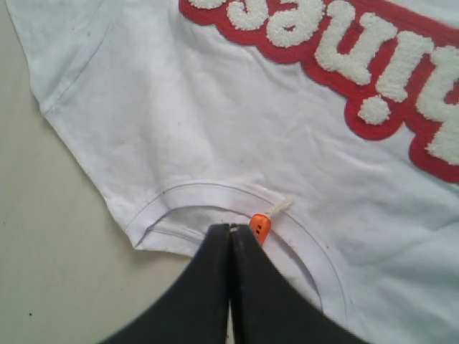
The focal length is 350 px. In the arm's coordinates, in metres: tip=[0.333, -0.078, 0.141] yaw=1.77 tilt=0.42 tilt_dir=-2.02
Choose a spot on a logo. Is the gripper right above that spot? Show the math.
Logo: pixel (383, 55)
Where the gripper would land: (299, 175)
Gap right in the picture ≈ 0.054 m
Gap up in the picture ≈ 0.086 m
Picture right, in the arm's axes = (cos(yaw), sin(yaw)) = (cos(1.77), sin(1.77)) = (-0.198, 0.980)
Picture up, in the arm's axes = (-sin(yaw), cos(yaw)) = (-0.980, -0.198)
Move = gap right × picture right + gap up × picture up = 0.054 × (-0.198, 0.980) + 0.086 × (-0.980, -0.198) = (-0.095, 0.036) m
Target = tip + move = (0.333, -0.078) + (-0.095, 0.036) = (0.238, -0.042) m
Distance to move = √((-0.095)² + 0.036²) = 0.102 m
Lined up (within 0.02 m)? 0.102 ≥ 0.02, so no
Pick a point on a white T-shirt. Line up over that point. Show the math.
White T-shirt: pixel (201, 110)
Where the gripper would land: (299, 175)
Gap right in the picture ≈ -0.083 m
Gap up in the picture ≈ 0.049 m
Picture right, in the arm's axes = (cos(yaw), sin(yaw)) = (cos(1.77), sin(1.77)) = (-0.198, 0.980)
Picture up, in the arm's axes = (-sin(yaw), cos(yaw)) = (-0.980, -0.198)
Move = gap right × picture right + gap up × picture up = -0.083 × (-0.198, 0.980) + 0.049 × (-0.980, -0.198) = (-0.032, -0.091) m
Target = tip + move = (0.333, -0.078) + (-0.032, -0.091) = (0.301, -0.169) m
Distance to move = √((-0.032)² + (-0.091)²) = 0.096 m
Lined up before the move (within 0.02 m)? 0.096 ≥ 0.02, so no
